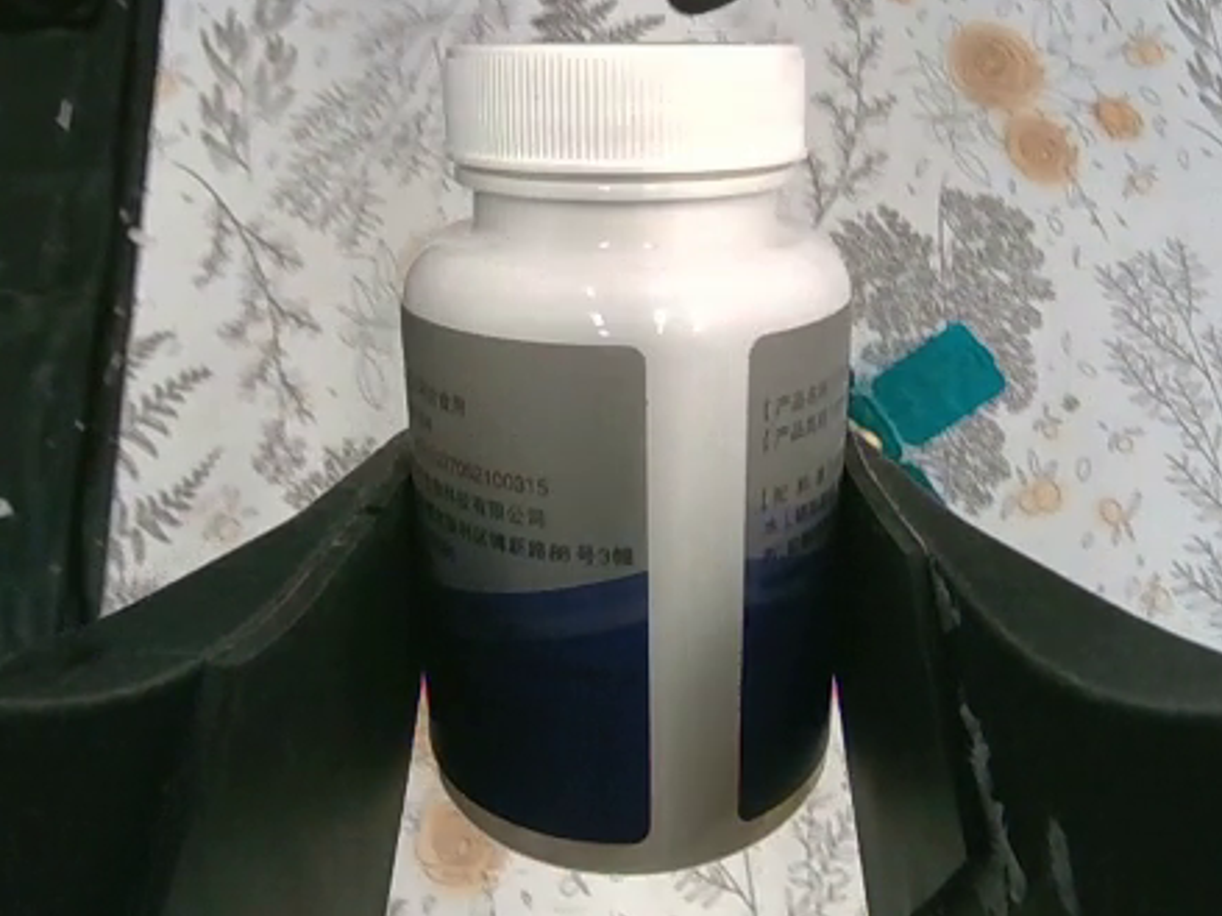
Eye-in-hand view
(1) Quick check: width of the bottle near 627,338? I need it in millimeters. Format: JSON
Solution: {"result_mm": 46}
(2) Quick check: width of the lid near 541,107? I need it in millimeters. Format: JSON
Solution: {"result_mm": 12}
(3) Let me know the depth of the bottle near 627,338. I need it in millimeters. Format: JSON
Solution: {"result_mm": 102}
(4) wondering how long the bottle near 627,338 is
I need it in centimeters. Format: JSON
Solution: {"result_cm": 8.5}
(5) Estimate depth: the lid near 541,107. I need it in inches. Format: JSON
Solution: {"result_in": 4.0}
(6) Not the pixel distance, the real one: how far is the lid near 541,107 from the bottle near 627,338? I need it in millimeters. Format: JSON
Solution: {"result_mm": 23}
